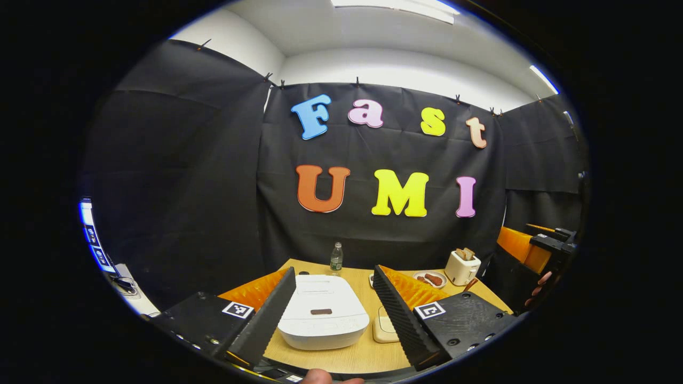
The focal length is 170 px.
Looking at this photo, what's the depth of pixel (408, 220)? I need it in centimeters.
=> About 92.8 cm from the camera.
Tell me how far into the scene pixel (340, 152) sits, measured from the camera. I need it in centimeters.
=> Depth: 96.0 cm.
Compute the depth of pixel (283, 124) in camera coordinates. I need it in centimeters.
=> I'd estimate 97.8 cm.
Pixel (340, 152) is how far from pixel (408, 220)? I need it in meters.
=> Straight line: 0.603 m.
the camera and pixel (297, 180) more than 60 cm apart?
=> Yep
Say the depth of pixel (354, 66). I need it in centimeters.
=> Roughly 102.4 cm from the viewpoint.
